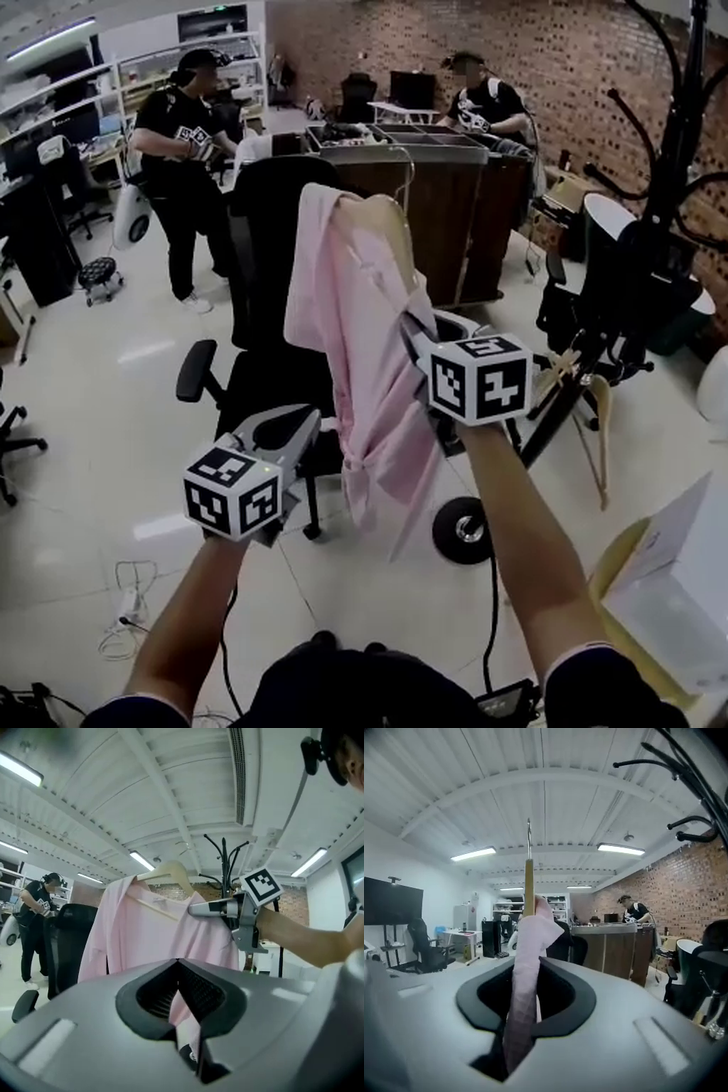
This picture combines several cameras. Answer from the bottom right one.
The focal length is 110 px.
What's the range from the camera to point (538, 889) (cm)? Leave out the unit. 494.5
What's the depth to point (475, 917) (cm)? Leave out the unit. 313.2
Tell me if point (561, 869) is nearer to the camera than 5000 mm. Yep.
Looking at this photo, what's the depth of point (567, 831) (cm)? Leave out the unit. 196.3
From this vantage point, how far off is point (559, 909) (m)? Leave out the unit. 4.998
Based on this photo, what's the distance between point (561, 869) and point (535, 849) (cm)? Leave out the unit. 171.2
